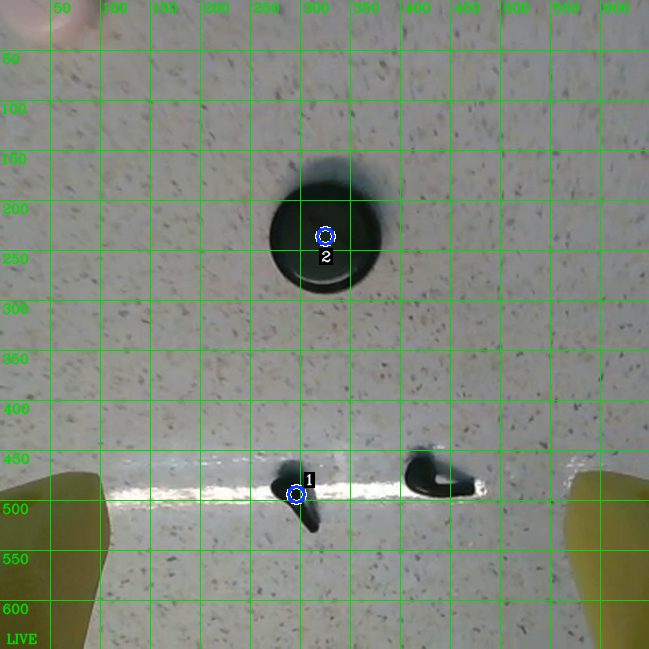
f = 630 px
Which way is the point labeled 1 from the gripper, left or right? left
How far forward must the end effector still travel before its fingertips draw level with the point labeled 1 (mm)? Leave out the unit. 153
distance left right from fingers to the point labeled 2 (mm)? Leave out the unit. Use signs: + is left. 2
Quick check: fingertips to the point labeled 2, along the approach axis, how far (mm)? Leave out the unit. 178
